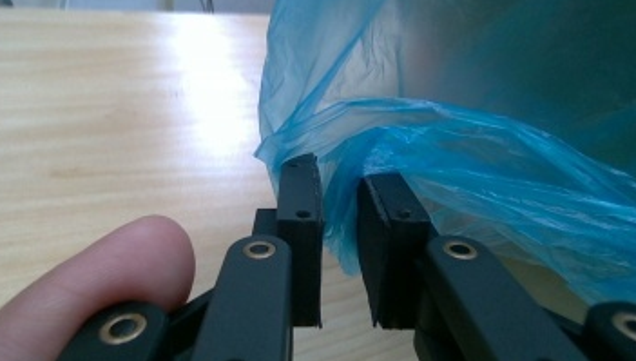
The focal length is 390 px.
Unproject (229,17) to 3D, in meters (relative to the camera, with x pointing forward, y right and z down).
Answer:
(0.427, -0.099, -0.182)

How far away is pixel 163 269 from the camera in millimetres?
66

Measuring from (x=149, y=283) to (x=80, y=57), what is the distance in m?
0.32

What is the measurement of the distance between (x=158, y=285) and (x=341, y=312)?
0.470 ft

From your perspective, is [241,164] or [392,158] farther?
[241,164]

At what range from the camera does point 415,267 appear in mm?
79

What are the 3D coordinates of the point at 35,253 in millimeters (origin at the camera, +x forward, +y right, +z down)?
(181, -135, 35)

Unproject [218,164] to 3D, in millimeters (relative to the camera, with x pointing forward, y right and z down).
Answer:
(252, -65, -11)

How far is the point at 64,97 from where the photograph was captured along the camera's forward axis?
0.27 metres

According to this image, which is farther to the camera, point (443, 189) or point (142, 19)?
point (142, 19)

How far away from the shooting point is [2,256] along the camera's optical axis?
0.579 ft

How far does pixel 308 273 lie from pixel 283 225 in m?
0.01

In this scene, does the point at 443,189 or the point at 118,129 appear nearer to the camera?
the point at 443,189

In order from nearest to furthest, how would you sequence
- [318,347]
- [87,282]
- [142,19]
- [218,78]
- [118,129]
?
1. [87,282]
2. [318,347]
3. [118,129]
4. [218,78]
5. [142,19]

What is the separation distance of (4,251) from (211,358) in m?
0.19

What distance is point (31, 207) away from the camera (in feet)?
0.65

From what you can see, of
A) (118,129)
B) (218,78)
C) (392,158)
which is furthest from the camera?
(218,78)

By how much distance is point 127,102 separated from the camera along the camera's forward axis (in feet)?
0.92

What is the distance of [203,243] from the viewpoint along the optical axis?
8.10 inches

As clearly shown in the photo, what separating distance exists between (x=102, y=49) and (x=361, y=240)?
1.072ft

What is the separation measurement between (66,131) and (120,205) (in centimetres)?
7.9

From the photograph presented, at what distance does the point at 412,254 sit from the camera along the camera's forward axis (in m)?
0.08

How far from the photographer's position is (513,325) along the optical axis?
0.06m
